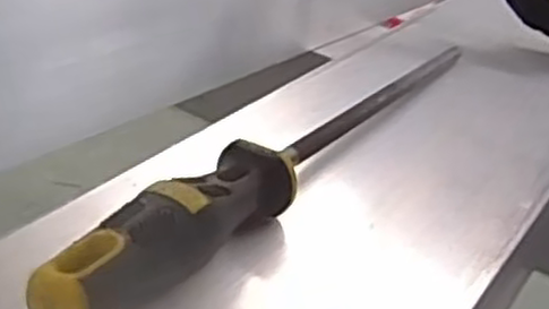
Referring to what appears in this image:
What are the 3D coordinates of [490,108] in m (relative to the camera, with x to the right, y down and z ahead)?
(0.118, -0.025, 0.444)

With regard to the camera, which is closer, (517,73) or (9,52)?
(9,52)

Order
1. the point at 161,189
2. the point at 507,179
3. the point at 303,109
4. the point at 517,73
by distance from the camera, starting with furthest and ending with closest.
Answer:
1. the point at 517,73
2. the point at 303,109
3. the point at 507,179
4. the point at 161,189

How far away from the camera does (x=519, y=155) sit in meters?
0.398

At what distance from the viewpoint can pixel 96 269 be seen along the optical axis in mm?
245

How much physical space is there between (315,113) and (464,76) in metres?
0.109

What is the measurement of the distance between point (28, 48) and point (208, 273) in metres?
0.186

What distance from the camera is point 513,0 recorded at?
0.526m

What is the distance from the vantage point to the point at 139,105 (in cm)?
49.2

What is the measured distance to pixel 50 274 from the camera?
242mm

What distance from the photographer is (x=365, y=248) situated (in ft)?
1.047

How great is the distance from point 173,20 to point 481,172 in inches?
8.26

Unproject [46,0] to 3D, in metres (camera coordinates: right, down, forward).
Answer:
(-0.113, -0.077, 0.409)

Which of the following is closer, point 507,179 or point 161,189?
point 161,189

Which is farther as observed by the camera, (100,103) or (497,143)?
(100,103)

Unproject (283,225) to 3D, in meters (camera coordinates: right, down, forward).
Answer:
(0.004, 0.028, 0.321)

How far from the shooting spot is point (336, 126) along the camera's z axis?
0.369 metres

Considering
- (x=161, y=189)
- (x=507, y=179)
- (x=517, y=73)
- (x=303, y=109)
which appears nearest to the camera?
(x=161, y=189)

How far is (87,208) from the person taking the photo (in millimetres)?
319

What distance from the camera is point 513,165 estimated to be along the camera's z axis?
15.40 inches

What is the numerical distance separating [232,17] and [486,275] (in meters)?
0.285

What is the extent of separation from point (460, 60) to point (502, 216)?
0.548ft

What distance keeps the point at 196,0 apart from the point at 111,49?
0.071 meters
